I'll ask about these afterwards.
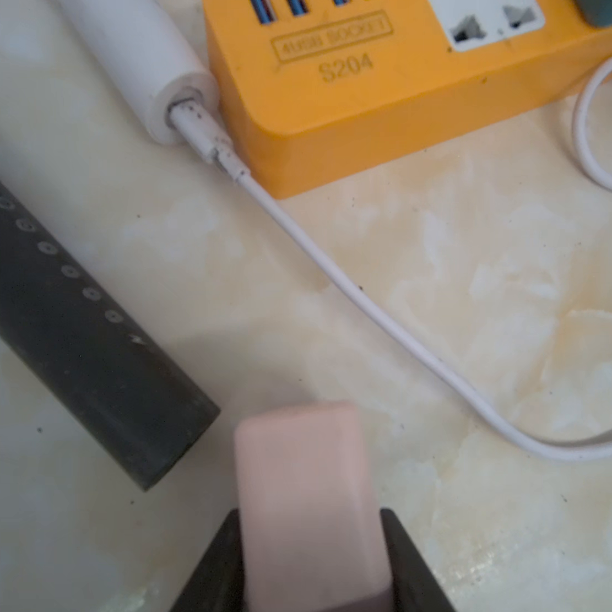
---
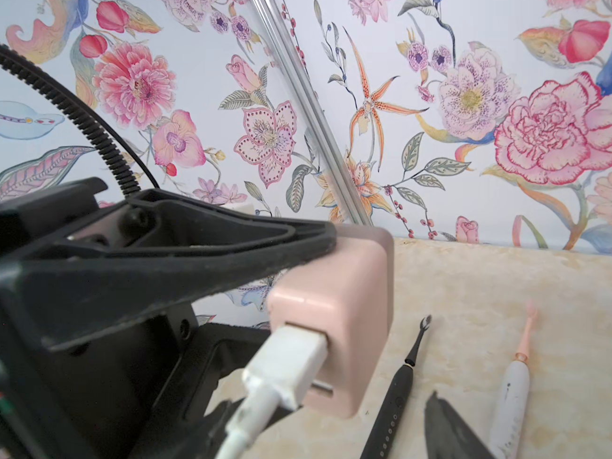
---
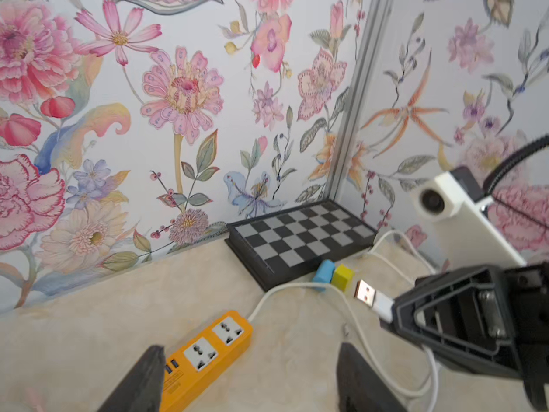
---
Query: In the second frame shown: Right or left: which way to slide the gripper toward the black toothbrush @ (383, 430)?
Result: right
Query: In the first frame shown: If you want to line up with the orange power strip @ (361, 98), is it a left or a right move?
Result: right
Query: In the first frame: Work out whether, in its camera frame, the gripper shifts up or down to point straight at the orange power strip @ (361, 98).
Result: up
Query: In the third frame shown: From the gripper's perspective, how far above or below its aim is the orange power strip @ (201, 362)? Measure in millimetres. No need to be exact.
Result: 254 mm down
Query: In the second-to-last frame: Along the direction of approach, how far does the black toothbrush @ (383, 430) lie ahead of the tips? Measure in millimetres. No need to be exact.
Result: 149 mm
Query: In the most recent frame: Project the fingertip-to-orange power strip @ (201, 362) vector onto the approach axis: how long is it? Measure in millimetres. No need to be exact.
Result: 179 mm
